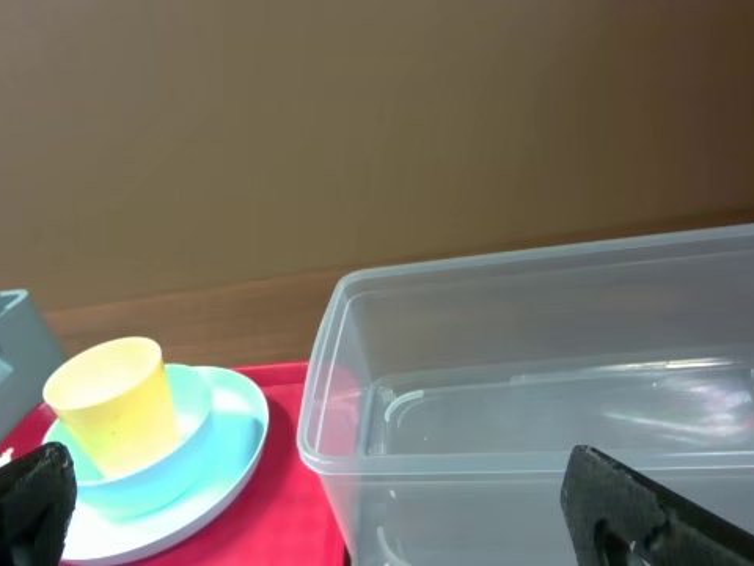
**If every pixel's x were replaced by width minus x, which side would the yellow cup land on, right or left?**
right

**Going by the picture, should the plate at pixel (x=106, y=541) be shifted right or left to make it more off-centre?**
left

**To move the bowl at pixel (x=126, y=496) away from the middle of the image, do I slide it right or left?**
left

**If the centre marker had to be moved to sit on the yellow cup, should the marker go right or left?**
left

